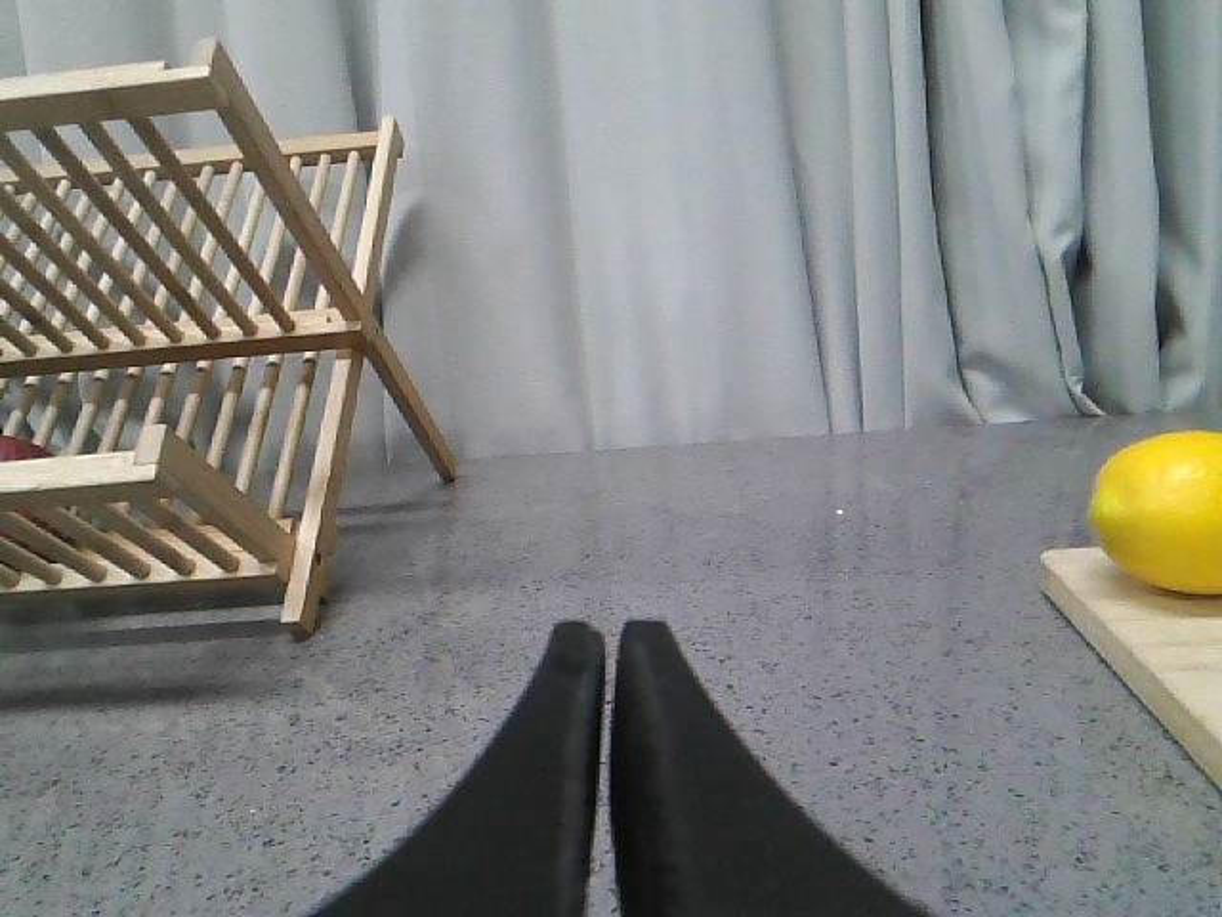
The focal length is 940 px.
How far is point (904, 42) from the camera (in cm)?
68.2
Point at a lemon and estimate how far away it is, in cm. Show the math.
Location: (1156, 505)
Endpoints: (1155, 438), (1155, 583)
Apparent size = 583 - 438 = 145 px
True size ≈ 5.6 cm
Depth = focal length × true size / apparent size = 940 × 5.6 / 145 = 36.3 cm
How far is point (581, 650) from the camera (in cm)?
10.4
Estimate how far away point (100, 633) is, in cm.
50.3
